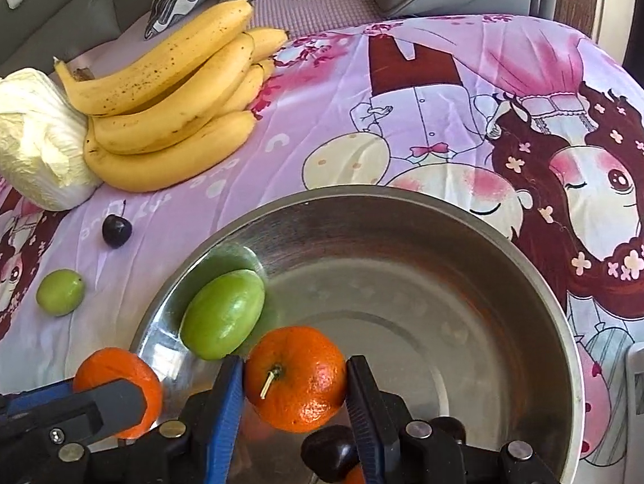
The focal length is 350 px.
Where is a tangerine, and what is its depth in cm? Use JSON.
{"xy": [295, 372], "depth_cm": 10.7}
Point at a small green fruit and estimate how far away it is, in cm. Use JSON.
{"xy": [60, 291], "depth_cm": 24.4}
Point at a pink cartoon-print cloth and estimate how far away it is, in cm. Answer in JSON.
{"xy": [507, 119], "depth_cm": 20.1}
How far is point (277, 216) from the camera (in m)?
0.194
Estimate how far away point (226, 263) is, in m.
0.203
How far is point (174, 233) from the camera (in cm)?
25.4
